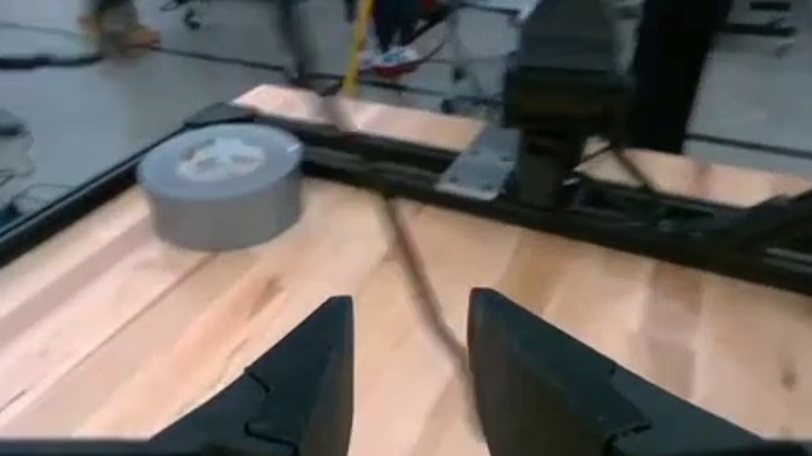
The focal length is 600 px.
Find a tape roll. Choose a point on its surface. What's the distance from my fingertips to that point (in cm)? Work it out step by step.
Where the fingertips would meet: at (418, 324), depth ≈ 11.0 cm
Tape roll: at (221, 184), depth ≈ 47.8 cm
Forward = object depth − fingertip depth = 47.8 − 11.0 = 36.8 cm
Right of the fingertips ≈ -12.2 cm
Down from the fingertips ≈ -4.6 cm
Distance = √(forward² + right² + down²) = √(36.8² + (-12.2)² + (-4.6)²) = 39.0 cm
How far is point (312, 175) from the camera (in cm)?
58.1
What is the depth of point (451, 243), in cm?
48.2
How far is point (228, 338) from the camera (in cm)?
40.2
